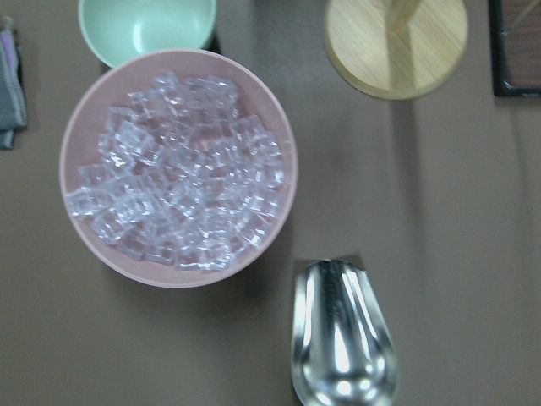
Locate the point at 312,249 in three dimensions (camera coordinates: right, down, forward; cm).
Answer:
(4.3, 5.0, 41.1)

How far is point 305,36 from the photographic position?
0.43 meters

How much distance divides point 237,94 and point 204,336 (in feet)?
0.81

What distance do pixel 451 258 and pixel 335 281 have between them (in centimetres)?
12.5

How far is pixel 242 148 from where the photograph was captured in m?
0.37

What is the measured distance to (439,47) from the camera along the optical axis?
1.358ft

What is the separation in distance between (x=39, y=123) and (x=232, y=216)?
255 millimetres

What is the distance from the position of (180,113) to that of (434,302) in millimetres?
317

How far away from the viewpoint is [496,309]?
1.309 ft

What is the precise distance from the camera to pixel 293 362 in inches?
14.50

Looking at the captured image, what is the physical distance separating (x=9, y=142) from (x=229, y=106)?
256mm

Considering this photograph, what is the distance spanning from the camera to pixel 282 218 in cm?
32.6

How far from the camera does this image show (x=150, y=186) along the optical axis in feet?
1.19

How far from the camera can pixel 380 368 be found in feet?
1.23

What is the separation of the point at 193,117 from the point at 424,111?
24.2 cm

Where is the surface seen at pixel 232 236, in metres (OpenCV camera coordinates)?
(-0.035, 0.031, 0.349)

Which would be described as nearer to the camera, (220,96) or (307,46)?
(220,96)

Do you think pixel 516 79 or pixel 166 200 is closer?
pixel 166 200

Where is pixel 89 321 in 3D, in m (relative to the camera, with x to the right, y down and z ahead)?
(-0.194, 0.128, 0.415)

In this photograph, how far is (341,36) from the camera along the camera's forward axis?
41.9 cm

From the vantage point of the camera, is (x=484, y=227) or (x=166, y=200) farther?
(x=484, y=227)
